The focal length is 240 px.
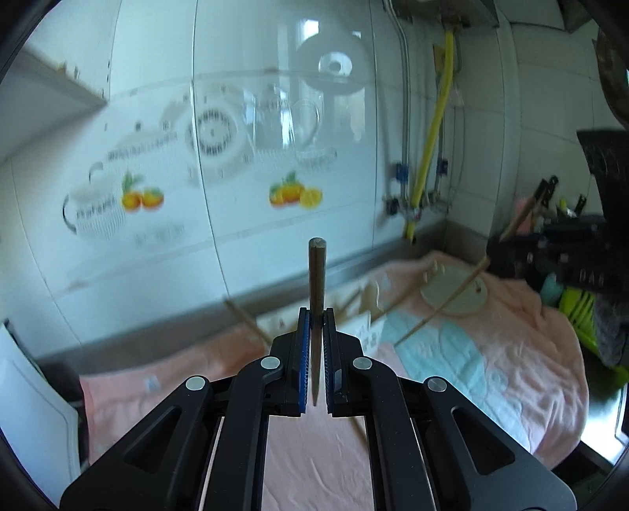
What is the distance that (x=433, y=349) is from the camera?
0.410 metres

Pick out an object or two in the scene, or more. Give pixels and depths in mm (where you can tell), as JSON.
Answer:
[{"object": "plate", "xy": [466, 302], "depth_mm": 496}, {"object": "chopstick", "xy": [316, 283]}]

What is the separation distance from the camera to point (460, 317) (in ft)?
1.539

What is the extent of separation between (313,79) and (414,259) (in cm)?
49.8

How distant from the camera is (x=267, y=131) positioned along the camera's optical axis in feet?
1.053

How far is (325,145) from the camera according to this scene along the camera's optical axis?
380 millimetres

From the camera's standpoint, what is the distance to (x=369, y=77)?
36.1 centimetres

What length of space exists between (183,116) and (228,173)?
10.9 cm

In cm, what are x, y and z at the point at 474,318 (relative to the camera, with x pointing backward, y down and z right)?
(-45.8, 14.7, 36.1)

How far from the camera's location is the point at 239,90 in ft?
0.888

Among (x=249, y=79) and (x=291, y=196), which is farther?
(x=291, y=196)

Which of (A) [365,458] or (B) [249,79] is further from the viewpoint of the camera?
(B) [249,79]

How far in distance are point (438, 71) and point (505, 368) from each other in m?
0.694

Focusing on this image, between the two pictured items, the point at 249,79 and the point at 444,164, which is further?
the point at 444,164

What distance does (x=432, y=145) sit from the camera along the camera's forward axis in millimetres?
440

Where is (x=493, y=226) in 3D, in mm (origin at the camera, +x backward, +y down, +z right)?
(-560, -81, 508)

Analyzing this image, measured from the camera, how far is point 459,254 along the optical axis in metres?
0.651

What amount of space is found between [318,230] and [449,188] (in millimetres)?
467
